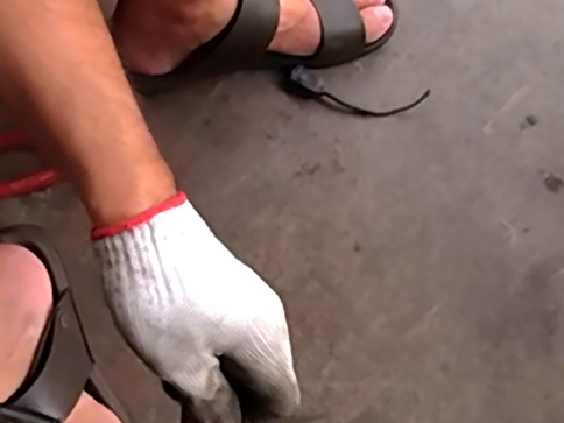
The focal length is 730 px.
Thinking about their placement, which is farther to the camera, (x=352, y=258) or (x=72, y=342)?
(x=352, y=258)

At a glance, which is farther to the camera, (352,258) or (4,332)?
(352,258)

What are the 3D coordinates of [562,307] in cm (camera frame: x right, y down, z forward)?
(23.7, 8.0, 63.8)

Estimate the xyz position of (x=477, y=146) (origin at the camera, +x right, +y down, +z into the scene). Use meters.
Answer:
(0.172, -0.059, 0.655)

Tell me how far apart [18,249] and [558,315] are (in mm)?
447

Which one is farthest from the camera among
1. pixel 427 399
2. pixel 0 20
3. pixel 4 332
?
pixel 427 399

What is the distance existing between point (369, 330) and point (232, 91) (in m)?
0.239

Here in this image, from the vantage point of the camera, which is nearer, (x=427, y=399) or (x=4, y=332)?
(x=4, y=332)

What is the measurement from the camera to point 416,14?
0.680 m

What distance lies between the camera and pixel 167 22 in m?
0.544

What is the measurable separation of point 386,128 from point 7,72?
1.294 feet

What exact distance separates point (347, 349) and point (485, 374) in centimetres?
11.6

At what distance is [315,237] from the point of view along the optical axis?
2.059ft

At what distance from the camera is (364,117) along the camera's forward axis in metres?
0.652

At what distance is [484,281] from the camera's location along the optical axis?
63.4 centimetres

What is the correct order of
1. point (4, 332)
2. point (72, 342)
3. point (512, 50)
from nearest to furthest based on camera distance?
point (4, 332) < point (72, 342) < point (512, 50)

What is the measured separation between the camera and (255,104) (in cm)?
64.5

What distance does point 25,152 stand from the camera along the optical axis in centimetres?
62.7

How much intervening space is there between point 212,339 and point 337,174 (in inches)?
13.14

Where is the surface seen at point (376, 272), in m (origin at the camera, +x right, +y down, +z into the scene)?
(0.080, 0.051, 0.633)

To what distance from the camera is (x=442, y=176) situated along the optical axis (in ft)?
2.132

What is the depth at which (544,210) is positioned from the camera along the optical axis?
0.651m

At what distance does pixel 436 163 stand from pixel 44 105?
40.6 centimetres
